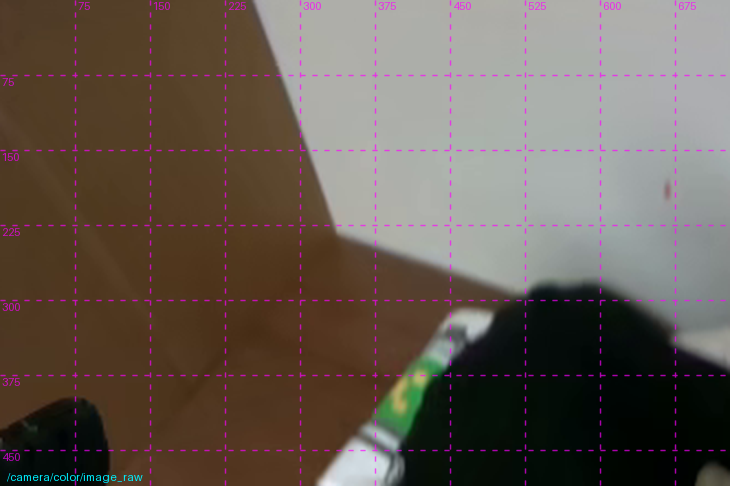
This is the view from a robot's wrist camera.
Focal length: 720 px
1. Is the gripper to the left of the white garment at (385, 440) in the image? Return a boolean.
False
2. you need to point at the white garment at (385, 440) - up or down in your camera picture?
Down.
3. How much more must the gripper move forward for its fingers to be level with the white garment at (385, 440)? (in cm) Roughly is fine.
About 28 cm.
